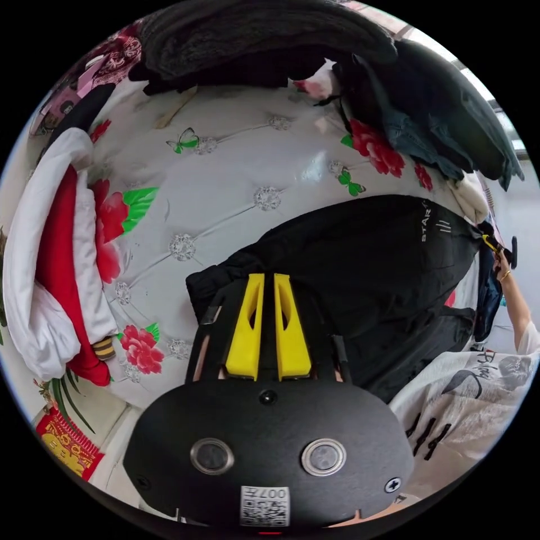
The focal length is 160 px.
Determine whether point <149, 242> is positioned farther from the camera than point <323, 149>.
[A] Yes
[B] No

[B] No

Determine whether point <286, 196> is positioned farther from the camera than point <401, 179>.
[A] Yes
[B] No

[B] No

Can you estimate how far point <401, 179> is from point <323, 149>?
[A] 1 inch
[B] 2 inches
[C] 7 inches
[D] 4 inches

[C] 7 inches

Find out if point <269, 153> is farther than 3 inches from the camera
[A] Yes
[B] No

[A] Yes

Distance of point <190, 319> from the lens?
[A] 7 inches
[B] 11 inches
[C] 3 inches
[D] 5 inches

[A] 7 inches

